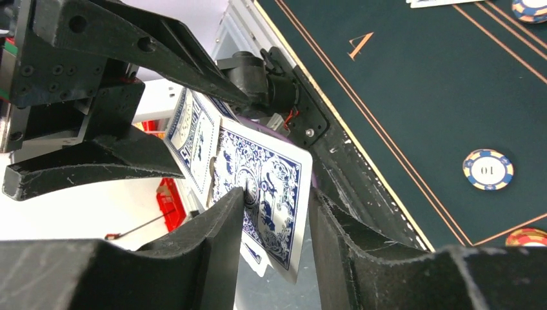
Distance from camera to the surface at 117,258: does it exceed 0.08 m? (yes/no) no
Quick sanity check: the surface at 86,13 more than 0.09 m out from the camera? (yes/no) yes
The surface at 191,87 — depth? Answer in m. 0.174 m
How far from the camera would you say the surface at 283,237 is? Answer in m. 0.130 m
